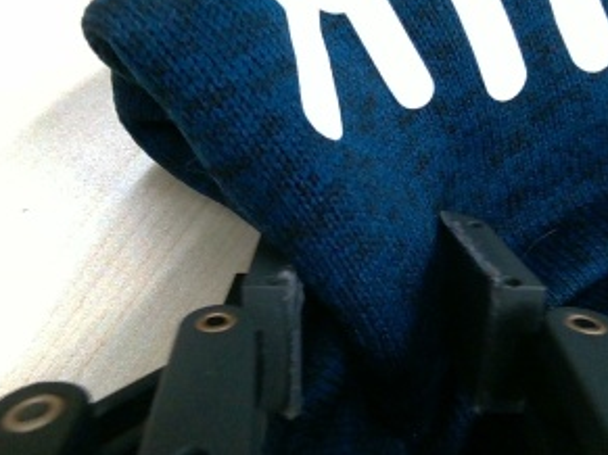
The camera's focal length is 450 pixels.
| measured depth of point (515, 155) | 9.3 cm |
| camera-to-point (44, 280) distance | 10.1 cm |
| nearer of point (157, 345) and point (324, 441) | Point (324, 441) |
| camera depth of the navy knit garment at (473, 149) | 9.2 cm |
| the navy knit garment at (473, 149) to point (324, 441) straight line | 6.4 cm |
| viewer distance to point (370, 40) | 8.3 cm |
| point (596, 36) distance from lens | 8.8 cm |
